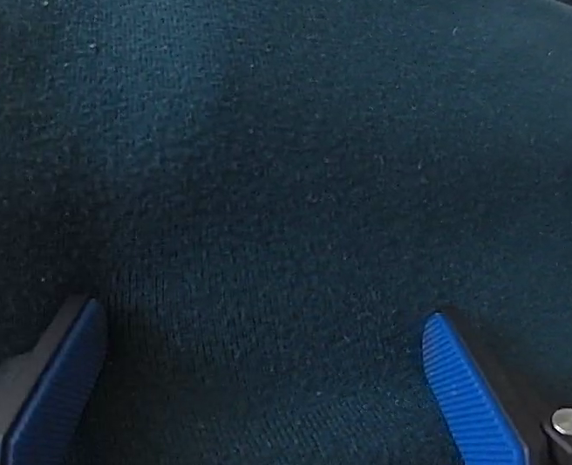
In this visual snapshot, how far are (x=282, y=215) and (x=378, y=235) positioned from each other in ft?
0.083

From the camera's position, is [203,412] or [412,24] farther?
[412,24]

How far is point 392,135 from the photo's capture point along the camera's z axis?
146 millimetres

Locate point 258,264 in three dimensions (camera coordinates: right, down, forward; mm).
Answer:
(-6, 7, 116)

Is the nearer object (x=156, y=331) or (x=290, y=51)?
(x=156, y=331)

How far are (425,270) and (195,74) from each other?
0.077m

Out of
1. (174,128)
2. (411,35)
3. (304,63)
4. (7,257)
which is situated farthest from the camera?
(411,35)

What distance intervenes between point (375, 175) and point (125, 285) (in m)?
0.070

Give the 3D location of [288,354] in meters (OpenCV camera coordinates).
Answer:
(0.001, 0.025, 0.109)

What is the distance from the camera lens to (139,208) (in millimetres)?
111

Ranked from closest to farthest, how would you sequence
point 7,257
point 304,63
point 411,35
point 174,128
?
point 7,257 < point 174,128 < point 304,63 < point 411,35

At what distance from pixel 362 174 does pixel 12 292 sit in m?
0.089

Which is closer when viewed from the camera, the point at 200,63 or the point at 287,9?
the point at 200,63

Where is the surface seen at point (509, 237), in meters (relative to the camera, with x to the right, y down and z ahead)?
(0.065, 0.003, 0.146)

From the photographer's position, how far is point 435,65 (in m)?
0.169

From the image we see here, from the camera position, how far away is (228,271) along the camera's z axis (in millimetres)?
113

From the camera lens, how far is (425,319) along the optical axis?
0.123 meters

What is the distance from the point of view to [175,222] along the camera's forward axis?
0.113 metres

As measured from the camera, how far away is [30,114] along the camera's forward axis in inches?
4.39

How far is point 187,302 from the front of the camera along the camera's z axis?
10.7 cm

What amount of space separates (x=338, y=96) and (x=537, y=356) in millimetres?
90

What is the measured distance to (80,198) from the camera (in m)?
0.108

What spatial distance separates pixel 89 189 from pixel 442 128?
0.337 ft
